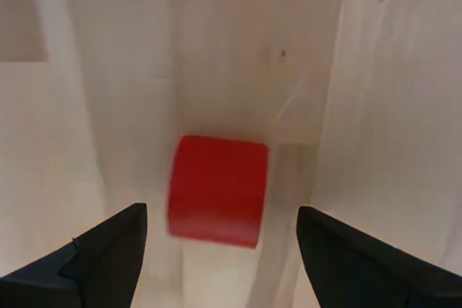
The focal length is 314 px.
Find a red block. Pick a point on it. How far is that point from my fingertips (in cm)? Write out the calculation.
Where the fingertips would meet: at (220, 218), depth ≈ 11.0 cm
Red block: at (216, 189), depth ≈ 9.7 cm
Ahead = object depth - fingertip depth = 9.7 - 11.0 = -1.3 cm
Right of the fingertips ≈ -0.2 cm
Down from the fingertips ≈ -1.1 cm
Total distance = sqrt(ahead^2 + right^2 + down^2) = sqrt((-1.3)^2 + (-0.2)^2 + (-1.1)^2) = 1.7 cm
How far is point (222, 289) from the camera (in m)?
0.155
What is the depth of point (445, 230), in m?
0.116
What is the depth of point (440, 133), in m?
0.104
